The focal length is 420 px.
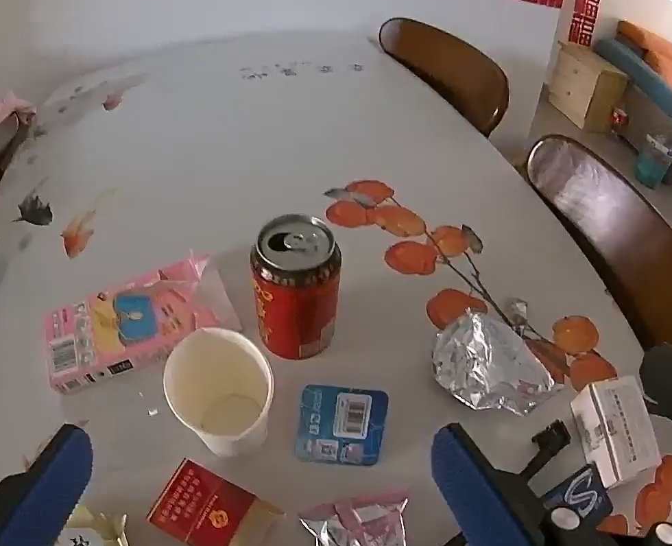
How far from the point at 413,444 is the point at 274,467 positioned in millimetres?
112

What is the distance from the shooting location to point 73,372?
29.6 centimetres

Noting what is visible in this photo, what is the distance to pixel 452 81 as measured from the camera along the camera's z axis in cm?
79.7

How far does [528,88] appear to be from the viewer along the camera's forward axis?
50.13 inches

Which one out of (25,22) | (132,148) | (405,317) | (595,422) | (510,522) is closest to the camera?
(510,522)

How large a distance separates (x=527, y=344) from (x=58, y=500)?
414 millimetres

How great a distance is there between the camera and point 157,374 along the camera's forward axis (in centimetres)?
33.2

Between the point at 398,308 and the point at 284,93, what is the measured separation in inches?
19.43

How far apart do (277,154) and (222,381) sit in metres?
0.37

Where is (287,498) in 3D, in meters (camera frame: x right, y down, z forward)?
(-0.031, 0.164, 0.279)

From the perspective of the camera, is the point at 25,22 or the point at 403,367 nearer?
the point at 403,367

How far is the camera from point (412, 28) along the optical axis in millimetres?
901

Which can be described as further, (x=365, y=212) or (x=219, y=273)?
(x=365, y=212)

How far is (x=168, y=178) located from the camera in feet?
1.73

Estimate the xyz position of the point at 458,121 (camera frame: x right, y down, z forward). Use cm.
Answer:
(22.2, -27.1, 70.2)

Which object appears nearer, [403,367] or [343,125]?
[403,367]

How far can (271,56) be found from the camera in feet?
2.83

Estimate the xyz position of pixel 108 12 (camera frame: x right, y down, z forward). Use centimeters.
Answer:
(-49.8, -65.1, 76.9)

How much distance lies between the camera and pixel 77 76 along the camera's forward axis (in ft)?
2.79

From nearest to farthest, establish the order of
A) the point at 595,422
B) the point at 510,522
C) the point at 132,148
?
1. the point at 510,522
2. the point at 595,422
3. the point at 132,148

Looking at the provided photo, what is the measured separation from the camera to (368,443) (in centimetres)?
29.1

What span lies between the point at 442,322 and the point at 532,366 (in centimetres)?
9.8
